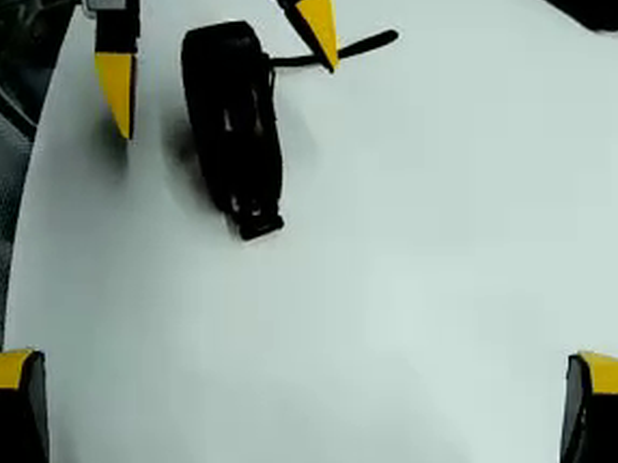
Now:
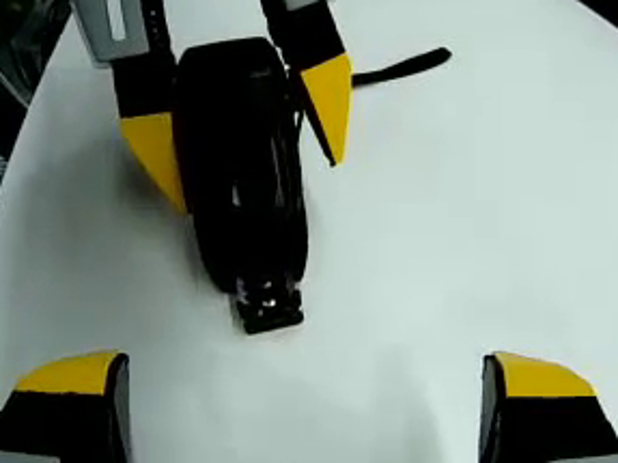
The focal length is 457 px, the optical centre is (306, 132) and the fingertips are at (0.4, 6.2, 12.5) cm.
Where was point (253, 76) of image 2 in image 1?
[235, 43]
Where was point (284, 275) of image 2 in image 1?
[269, 196]
